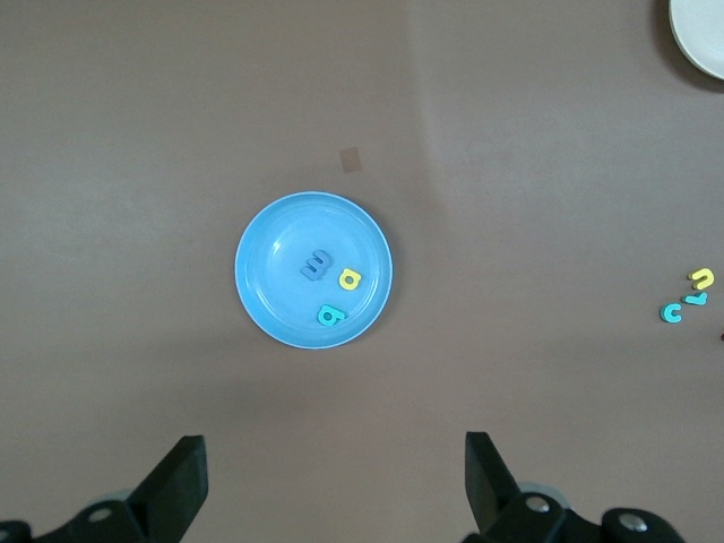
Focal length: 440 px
**Is the surface at [634, 63] in excess of 1 metre from the lens?**
no

**Could you check if the surface at [335, 526] is closer to the camera than 0.4 metres?**
no

**Check: the surface at [503, 402] nearer than 0.3 metres to camera?**
no

**Checking: how far is the surface at [131, 114] from my camera right now in metres?**
The depth of the surface at [131, 114] is 0.561 metres.

**What depth would a depth sensor at the camera report for the surface at [333, 210] in metres?**
The surface at [333, 210] is at a depth of 0.555 metres.

